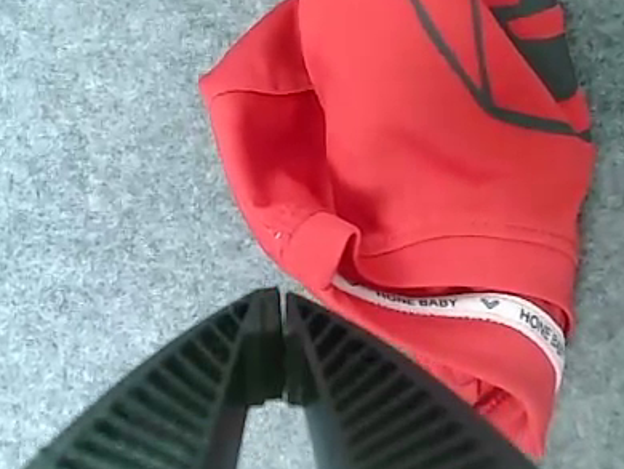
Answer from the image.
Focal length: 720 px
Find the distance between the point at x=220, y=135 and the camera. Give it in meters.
Around 0.223 meters.
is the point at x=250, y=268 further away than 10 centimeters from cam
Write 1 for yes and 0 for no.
1
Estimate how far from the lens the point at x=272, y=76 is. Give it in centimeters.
Depth: 23.7 centimeters.
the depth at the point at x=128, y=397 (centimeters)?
Maybe 10.2 centimeters.
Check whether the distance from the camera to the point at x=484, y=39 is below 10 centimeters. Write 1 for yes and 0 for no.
0
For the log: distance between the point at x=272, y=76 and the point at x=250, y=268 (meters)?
Around 0.077 meters.
